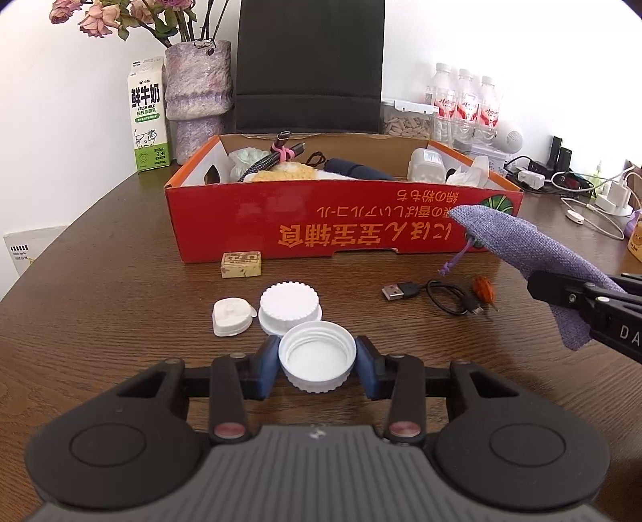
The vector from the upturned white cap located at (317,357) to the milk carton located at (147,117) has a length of 55.9 cm.
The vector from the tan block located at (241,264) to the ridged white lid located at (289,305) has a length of 6.5 cm.
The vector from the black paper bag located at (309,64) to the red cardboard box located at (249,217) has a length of 37.0 cm.
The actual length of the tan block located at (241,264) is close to 3.2 cm.
